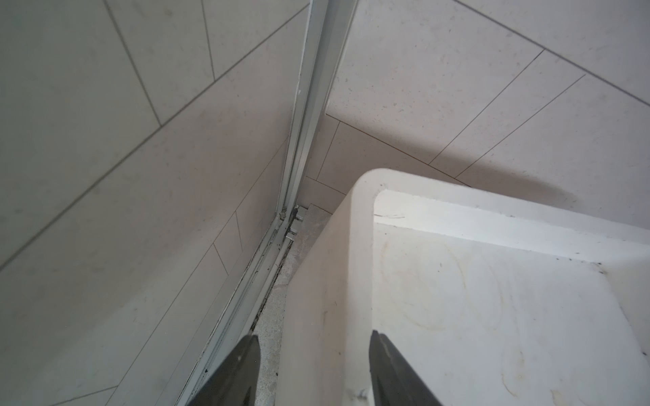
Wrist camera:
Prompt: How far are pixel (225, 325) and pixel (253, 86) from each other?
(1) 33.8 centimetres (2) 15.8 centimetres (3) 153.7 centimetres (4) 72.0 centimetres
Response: 1

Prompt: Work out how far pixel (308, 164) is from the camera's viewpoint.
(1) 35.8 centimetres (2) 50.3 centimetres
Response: 1

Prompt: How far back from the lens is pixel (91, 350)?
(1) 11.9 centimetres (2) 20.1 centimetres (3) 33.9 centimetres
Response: 1

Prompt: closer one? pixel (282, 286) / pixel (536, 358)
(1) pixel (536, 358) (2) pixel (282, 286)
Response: 1

